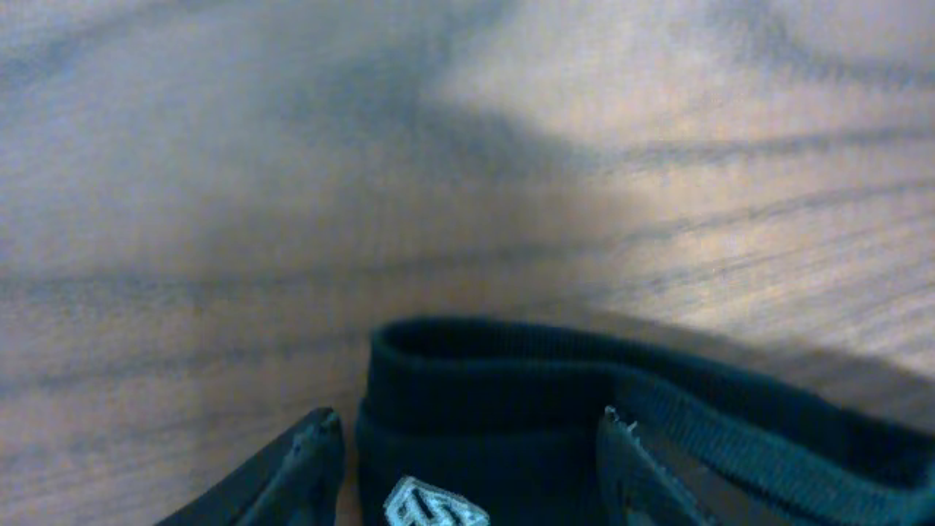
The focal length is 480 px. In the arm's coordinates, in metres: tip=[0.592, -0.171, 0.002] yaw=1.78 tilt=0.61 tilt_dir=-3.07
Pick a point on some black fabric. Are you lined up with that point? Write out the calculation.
Black fabric: pixel (491, 392)
Going straight down, the gripper lands at: (466, 431)
Gap right in the picture ≈ 0.005 m
Gap up in the picture ≈ 0.007 m
Picture right, in the arm's axes = (cos(yaw), sin(yaw)) = (cos(1.78), sin(1.78)) = (-0.208, 0.978)
Picture up, in the arm's axes = (-sin(yaw), cos(yaw)) = (-0.978, -0.208)
Move = gap right × picture right + gap up × picture up = 0.005 × (-0.208, 0.978) + 0.007 × (-0.978, -0.208) = (-0.008, 0.003) m
Goal = tip + move = (0.592, -0.171) + (-0.008, 0.003) = (0.584, -0.168) m
Distance to move = √((-0.008)² + 0.003²) = 0.009 m
Lined up (within 0.02 m)? 0.009 < 0.02, so yes
